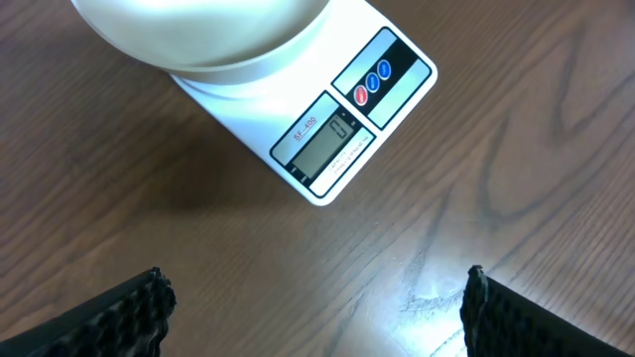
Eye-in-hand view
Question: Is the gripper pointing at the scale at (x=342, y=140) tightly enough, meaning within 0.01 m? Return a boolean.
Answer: False

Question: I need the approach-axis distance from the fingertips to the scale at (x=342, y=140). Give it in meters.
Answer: 0.171

